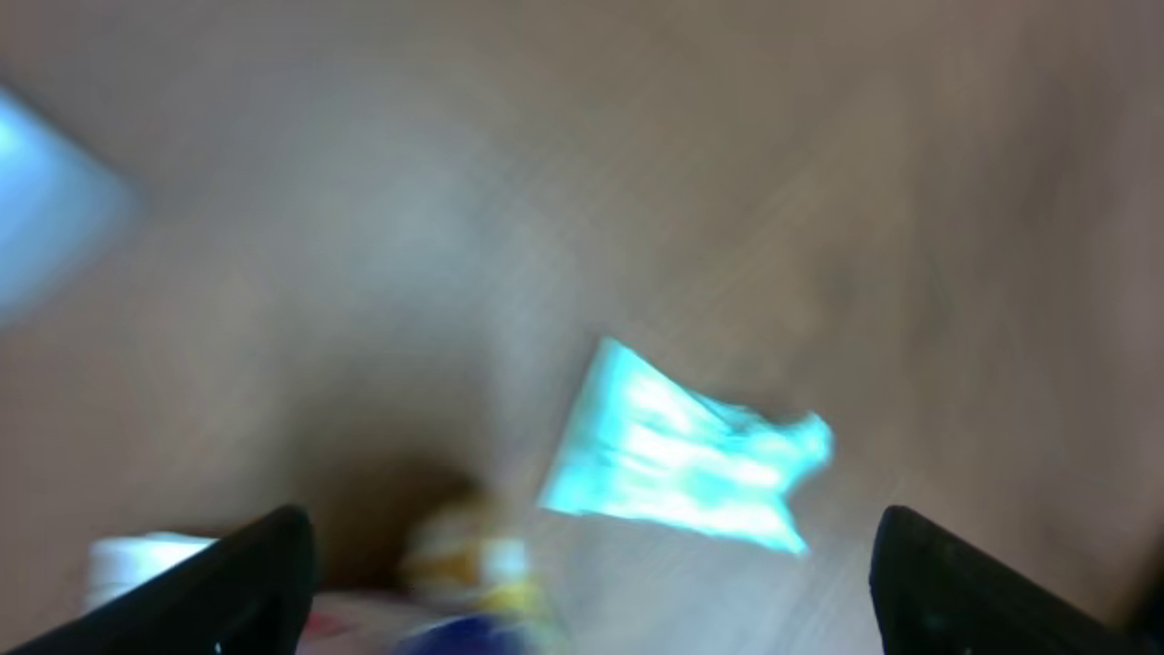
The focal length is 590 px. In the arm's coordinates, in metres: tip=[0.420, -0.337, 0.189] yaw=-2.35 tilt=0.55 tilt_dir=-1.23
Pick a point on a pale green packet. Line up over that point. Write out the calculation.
Pale green packet: at (677, 461)
Where the gripper would land: (475, 414)
Gap right in the image ≈ 0.091 m
Gap up in the image ≈ -0.021 m
Image right, in the arm's axes = (cos(yaw), sin(yaw)) = (cos(-2.35), sin(-2.35)) = (-0.703, -0.711)
Image up, in the arm's axes = (-sin(yaw), cos(yaw)) = (0.711, -0.703)
Move = gap right × image right + gap up × image up = 0.091 × (-0.703, -0.711) + (-0.021) × (0.711, -0.703) = (-0.079, -0.050) m
Target = tip + move = (0.420, -0.337) + (-0.079, -0.050) = (0.341, -0.387) m
Length of the move = √((-0.079)² + (-0.050)²) = 0.093 m
Lined up to begin with (within 0.02 m)? 0.093 ≥ 0.02, so no
